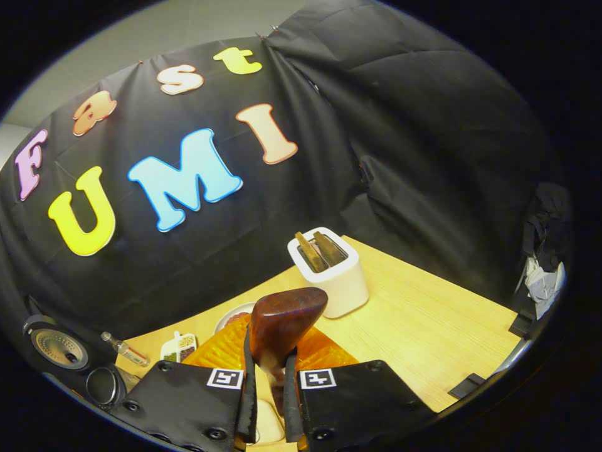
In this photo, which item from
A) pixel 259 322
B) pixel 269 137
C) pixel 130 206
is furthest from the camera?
pixel 269 137

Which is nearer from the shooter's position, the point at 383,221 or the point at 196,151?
the point at 196,151

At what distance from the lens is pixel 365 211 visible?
2.983 feet

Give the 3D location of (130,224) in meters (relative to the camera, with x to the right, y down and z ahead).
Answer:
(-0.603, -0.011, 0.530)

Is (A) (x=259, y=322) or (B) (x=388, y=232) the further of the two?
(B) (x=388, y=232)

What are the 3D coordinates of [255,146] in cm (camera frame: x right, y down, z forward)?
(-16.9, -35.7, 72.4)

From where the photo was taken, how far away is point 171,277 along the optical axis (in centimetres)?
62.2

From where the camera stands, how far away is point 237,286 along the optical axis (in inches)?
29.31

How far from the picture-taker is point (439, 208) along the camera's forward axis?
69.9cm

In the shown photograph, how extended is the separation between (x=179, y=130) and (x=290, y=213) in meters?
0.583

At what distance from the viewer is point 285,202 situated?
2.634ft

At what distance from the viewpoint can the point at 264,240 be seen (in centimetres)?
77.8

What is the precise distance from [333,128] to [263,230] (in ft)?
2.006

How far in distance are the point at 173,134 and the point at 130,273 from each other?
0.628 m

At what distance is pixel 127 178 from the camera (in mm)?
502

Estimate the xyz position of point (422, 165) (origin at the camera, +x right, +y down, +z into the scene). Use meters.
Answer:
(0.507, -0.275, 0.673)

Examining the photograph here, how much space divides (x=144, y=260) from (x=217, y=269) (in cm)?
29.3

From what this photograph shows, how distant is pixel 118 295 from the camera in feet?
1.663

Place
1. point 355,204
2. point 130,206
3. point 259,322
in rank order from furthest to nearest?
point 355,204 > point 130,206 > point 259,322

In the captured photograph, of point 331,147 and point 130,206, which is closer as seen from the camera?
point 130,206

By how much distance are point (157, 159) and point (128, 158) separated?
0.123m

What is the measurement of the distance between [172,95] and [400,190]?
1.071m

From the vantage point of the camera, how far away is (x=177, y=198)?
61.0 cm
